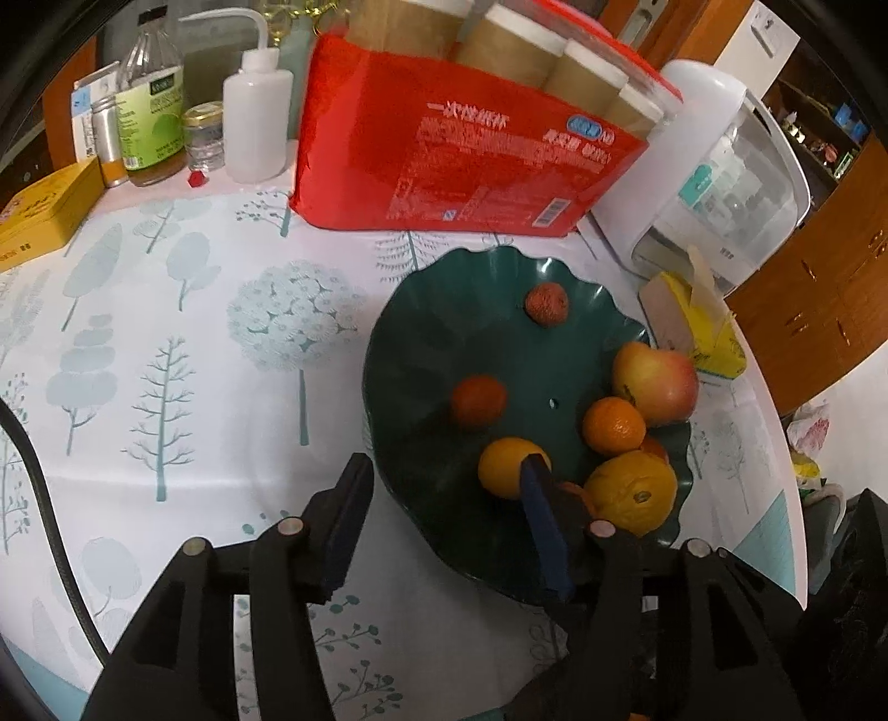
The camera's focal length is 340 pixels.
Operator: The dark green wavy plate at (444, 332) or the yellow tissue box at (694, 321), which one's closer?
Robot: The dark green wavy plate
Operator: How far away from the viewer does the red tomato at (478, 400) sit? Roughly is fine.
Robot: Approximately 17 centimetres
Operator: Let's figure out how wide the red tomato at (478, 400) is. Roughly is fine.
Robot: Approximately 3 centimetres
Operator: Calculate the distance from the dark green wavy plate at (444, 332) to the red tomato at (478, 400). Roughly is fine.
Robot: Approximately 6 centimetres
